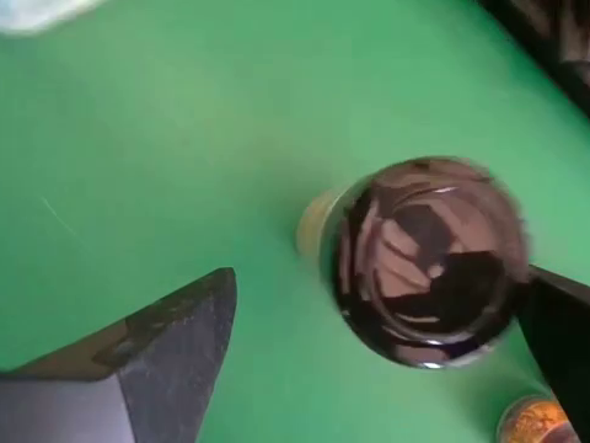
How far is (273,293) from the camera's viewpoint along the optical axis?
178 mm

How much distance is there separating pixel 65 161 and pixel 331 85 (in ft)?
0.384

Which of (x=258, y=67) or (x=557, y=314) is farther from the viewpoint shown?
(x=258, y=67)

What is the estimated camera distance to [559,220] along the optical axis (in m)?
0.184

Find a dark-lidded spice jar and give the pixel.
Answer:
(427, 261)

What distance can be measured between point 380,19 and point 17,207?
0.175m

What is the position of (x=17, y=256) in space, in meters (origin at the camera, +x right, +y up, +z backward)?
(-0.113, -0.014, -0.173)

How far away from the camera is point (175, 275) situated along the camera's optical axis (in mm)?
176

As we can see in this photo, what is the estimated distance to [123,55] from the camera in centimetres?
17.4

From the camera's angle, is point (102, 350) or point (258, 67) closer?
point (102, 350)

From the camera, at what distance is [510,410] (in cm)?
18.3

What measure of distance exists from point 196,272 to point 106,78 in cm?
9.0

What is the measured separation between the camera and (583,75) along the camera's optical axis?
16.9cm

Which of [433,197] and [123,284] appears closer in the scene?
[433,197]

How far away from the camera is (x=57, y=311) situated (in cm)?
17.4

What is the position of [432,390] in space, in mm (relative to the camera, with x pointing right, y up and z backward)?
(65, -80, -182)

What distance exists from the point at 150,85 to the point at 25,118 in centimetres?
5.1

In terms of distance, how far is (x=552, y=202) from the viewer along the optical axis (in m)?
0.183
